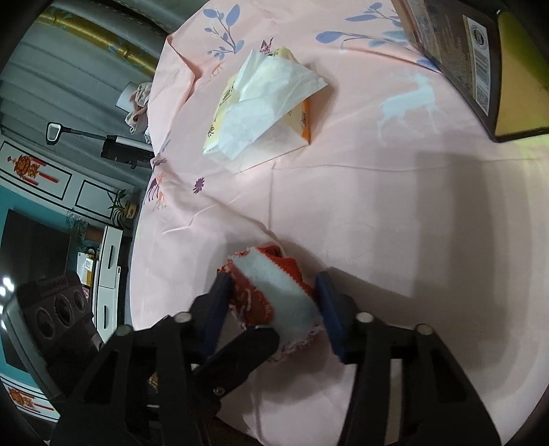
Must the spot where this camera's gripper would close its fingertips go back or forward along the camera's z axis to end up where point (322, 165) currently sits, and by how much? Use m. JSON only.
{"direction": "forward", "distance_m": 0.021}

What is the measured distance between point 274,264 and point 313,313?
0.034 meters

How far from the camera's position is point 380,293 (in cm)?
9.9

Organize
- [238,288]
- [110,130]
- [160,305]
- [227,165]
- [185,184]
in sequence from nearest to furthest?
[238,288]
[227,165]
[160,305]
[185,184]
[110,130]

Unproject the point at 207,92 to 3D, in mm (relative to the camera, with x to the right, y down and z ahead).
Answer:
(-156, -301, 394)

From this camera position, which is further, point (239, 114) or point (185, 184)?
point (185, 184)

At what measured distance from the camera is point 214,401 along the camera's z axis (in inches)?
2.55

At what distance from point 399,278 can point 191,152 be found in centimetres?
34.0

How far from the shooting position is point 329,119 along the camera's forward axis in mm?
159

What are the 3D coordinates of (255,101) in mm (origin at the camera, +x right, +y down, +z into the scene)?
(-15, -89, 132)

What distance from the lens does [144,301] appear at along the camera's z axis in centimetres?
28.2

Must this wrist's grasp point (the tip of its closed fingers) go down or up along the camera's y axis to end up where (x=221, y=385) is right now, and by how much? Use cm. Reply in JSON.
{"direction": "down", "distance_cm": 3.2}

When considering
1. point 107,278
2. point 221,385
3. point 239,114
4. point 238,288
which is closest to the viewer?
point 221,385

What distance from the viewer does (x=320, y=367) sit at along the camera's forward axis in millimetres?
101

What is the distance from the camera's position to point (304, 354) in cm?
11.0

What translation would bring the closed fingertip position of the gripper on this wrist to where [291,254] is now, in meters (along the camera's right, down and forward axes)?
(0.009, -0.017, 0.014)

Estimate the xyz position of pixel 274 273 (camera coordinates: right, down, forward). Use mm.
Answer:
(-1, 26, 111)

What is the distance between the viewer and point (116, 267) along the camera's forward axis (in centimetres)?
161.1

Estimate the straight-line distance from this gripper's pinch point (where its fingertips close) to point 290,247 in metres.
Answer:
0.028

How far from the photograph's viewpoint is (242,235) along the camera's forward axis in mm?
177

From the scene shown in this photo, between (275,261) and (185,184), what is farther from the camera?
(185,184)

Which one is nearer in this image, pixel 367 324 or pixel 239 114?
pixel 367 324

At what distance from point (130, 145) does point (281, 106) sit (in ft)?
4.469

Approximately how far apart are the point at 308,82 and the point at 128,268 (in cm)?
229.4

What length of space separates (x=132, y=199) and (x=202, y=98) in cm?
214.5

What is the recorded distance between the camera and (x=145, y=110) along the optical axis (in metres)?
0.566

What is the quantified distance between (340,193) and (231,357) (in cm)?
11.4
